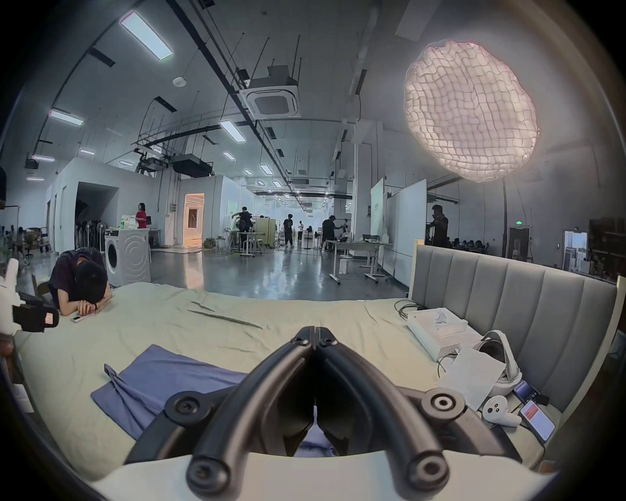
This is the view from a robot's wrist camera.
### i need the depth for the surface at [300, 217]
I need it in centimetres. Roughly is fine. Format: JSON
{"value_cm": 734}

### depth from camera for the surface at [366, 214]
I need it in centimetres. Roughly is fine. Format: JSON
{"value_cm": 597}

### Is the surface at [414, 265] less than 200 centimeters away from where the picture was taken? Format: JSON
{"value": true}

